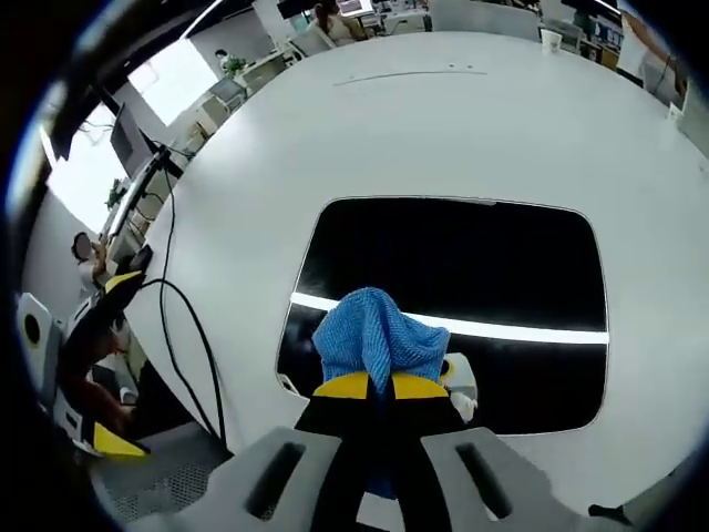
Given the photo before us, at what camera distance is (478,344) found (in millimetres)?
122

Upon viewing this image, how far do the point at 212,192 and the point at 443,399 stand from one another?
42.3 cm

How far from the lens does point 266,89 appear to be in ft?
2.001

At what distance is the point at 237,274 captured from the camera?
0.694 feet

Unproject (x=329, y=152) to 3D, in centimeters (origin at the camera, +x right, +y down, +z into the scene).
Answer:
(-4.5, -14.1, 25.2)

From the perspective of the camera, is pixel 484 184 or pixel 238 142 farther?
pixel 238 142

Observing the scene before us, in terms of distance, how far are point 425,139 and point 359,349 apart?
0.723 feet

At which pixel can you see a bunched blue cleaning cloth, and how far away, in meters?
(374, 336), 0.106 meters

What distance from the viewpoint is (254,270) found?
0.675 feet

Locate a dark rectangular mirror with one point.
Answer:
(465, 266)

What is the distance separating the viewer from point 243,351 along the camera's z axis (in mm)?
172

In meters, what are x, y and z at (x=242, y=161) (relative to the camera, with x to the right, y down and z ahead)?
(-0.215, -0.188, 0.329)

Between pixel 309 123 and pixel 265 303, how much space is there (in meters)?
0.290

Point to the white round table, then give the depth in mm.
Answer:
(443, 123), 223 mm

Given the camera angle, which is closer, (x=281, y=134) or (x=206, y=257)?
(x=206, y=257)

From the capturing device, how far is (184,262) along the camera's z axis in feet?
0.863

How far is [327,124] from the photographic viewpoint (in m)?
0.290

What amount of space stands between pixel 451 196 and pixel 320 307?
0.433 feet

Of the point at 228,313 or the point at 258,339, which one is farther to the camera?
the point at 228,313

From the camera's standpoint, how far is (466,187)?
0.575 feet
